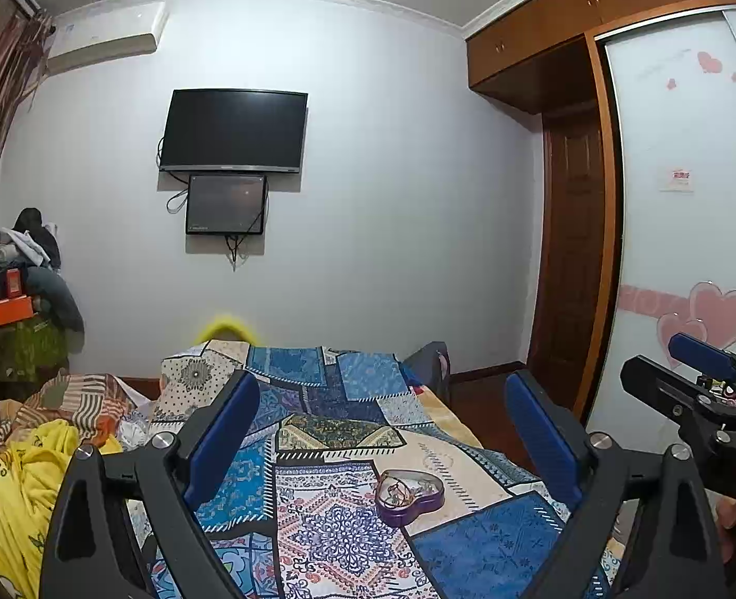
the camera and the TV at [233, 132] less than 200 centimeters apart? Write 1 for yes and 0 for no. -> 1
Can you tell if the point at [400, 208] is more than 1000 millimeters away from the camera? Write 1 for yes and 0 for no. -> 1
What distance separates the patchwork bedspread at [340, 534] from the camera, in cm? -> 34.5
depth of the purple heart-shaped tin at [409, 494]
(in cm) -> 40.2
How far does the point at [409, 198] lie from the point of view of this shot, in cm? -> 176.0
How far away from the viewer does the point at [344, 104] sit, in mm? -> 1529
